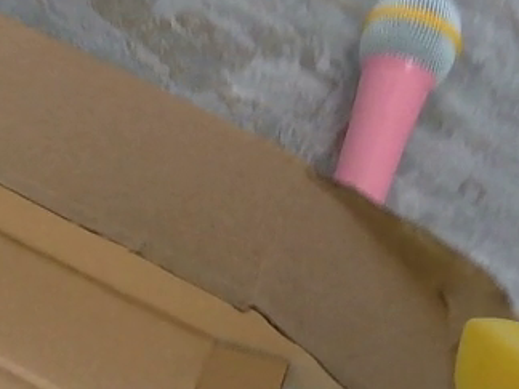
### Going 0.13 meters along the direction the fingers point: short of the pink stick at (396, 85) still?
yes

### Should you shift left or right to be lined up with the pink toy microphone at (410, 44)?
For the pink toy microphone at (410, 44), it's right.

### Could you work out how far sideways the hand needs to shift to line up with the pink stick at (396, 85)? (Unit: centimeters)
Best guess: 9.9 centimeters right.

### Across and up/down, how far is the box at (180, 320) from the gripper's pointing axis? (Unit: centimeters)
Go 0.8 centimeters left and 13.1 centimeters down.

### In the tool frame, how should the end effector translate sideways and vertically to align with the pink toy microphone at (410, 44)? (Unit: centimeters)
You'd move 10.6 centimeters right and 2.7 centimeters down.

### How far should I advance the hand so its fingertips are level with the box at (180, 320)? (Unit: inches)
5.7 inches forward.

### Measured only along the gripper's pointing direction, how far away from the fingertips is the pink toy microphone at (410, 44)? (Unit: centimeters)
Looks like 22.7 centimeters.

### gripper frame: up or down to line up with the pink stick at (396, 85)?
You'd move down.

